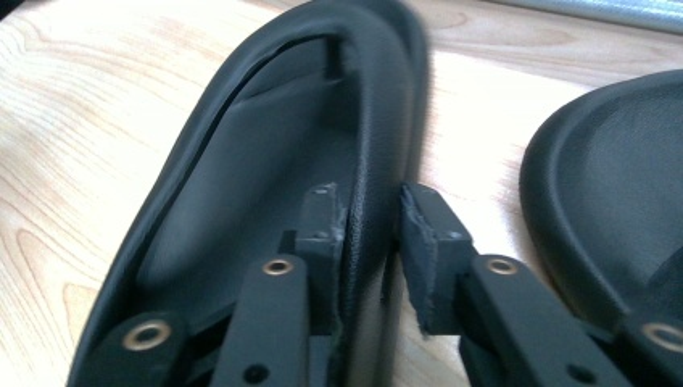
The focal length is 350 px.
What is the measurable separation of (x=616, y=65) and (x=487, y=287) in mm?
144

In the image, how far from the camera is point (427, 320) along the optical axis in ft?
0.252

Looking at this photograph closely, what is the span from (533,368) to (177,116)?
0.212m

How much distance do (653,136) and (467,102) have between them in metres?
0.068

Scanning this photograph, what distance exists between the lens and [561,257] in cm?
10.4

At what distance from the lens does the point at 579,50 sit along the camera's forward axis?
0.511 ft

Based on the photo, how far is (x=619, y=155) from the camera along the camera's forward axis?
109 millimetres

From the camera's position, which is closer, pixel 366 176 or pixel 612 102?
pixel 366 176

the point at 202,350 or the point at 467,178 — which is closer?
the point at 202,350

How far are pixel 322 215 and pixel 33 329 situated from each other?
0.564ft

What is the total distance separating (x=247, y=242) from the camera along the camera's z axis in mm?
152

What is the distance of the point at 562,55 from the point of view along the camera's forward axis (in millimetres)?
157

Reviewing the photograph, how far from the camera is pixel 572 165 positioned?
0.363ft

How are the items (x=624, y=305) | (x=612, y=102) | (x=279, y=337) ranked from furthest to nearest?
(x=612, y=102) > (x=624, y=305) > (x=279, y=337)

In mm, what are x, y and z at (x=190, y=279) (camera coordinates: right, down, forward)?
(-64, 37, 150)

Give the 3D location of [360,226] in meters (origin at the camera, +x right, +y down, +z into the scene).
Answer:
(0.005, 0.008, 0.087)

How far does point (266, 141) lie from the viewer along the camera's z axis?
0.567ft
